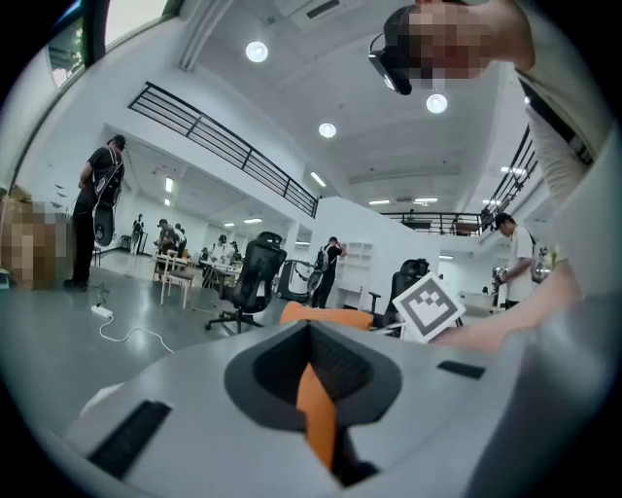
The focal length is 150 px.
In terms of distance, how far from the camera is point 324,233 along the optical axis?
192.38 inches

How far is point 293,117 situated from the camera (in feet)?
13.677

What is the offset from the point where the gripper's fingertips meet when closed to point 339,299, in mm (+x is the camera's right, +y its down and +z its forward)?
(753, 1248, 3548)

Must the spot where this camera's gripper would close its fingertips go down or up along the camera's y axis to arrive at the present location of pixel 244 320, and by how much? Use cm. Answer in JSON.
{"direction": "down", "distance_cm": 75.3}

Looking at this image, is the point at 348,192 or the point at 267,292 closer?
the point at 267,292

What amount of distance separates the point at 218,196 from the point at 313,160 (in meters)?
3.697

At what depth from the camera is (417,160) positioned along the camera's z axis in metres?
4.756

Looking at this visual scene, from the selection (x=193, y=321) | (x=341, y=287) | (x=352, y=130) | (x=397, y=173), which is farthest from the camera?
(x=397, y=173)

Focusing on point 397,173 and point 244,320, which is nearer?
point 244,320

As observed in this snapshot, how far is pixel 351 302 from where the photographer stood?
373.2 cm

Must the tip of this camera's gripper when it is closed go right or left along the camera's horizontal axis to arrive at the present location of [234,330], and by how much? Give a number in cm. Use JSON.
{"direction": "left", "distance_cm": 86.2}

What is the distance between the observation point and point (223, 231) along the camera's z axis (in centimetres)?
698.0

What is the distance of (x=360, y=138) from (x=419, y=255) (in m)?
4.716

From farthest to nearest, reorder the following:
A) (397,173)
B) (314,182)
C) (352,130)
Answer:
1. (314,182)
2. (397,173)
3. (352,130)

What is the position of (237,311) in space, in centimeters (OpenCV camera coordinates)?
(-80.6, 69.7, 146.2)

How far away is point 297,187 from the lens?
4880mm

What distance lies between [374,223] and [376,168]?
380.4 centimetres

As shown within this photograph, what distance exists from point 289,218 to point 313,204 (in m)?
1.546

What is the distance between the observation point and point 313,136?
5.018 meters

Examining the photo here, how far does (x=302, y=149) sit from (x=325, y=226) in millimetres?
2936

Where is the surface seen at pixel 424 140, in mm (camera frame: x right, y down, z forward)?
(4153, -3963, 3819)

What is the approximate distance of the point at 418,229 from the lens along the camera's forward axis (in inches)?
200.23

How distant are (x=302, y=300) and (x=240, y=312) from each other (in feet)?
7.244

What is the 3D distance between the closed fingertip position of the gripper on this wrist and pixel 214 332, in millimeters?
1708

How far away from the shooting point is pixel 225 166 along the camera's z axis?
9.113ft

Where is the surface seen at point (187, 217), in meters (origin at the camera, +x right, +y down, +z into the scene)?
(-5.658, -1.455, 5.516)
